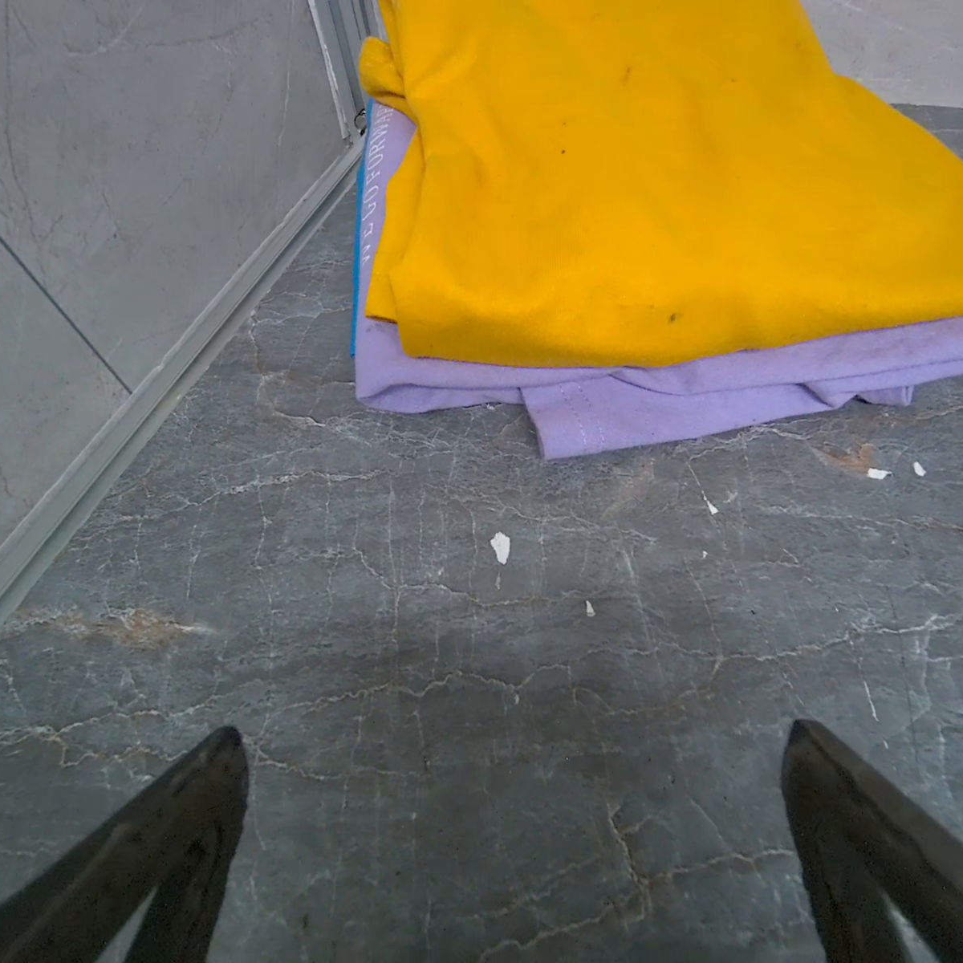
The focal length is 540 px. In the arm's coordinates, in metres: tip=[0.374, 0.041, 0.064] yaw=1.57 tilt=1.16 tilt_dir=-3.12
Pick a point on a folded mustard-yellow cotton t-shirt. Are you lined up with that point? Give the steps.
Folded mustard-yellow cotton t-shirt: at (663, 184)
Going straight down, the gripper lands at: (527, 815)
Offset right in the image ≈ 0.050 m
Offset up in the image ≈ 0.156 m
Image right, in the arm's axes = (cos(yaw), sin(yaw)) = (cos(1.57), sin(1.57)) = (0.001, 1.000)
Image up, in the arm's axes = (-sin(yaw), cos(yaw)) = (-1.000, 0.001)
Move = offset right × image right + offset up × image up = 0.050 × (0.001, 1.000) + 0.156 × (-1.000, 0.001) = (-0.156, 0.050) m
New position = tip + move = (0.374, 0.041) + (-0.156, 0.050) = (0.218, 0.091) m
Length of the move = √((-0.156)² + 0.050²) = 0.164 m
Lined up (within 0.02 m)? 0.164 ≥ 0.02, so no
